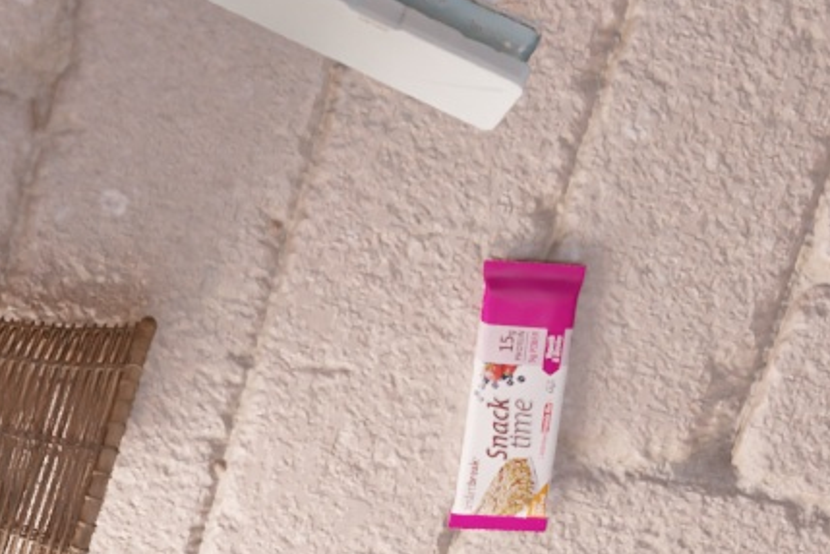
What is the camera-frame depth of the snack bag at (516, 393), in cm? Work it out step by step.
Opposite edges: (535, 260), (498, 530)
Real size parallel to the image plane: about 18.2 cm
Size in pixels = sqrt((535 - 498)^2 + (530 - 260)^2) = 273 px
Focal length: about 1780 px
Depth = focal length * real size / size in pixels = 1780 * 18.2 / 273 = 118.7 cm
